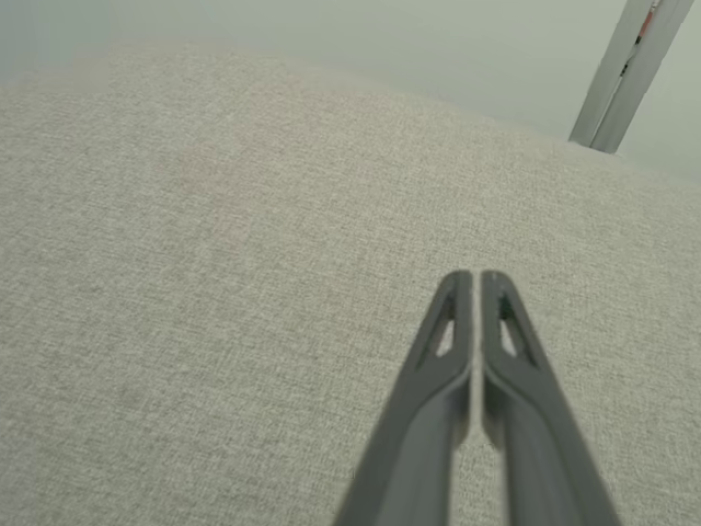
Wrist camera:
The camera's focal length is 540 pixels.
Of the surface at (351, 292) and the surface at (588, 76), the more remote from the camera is the surface at (588, 76).
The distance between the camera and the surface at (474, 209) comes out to 30.1 cm.
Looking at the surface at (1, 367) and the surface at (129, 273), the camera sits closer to the surface at (1, 367).
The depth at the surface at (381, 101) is 41.4 cm.
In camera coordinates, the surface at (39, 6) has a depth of 82.2 cm.
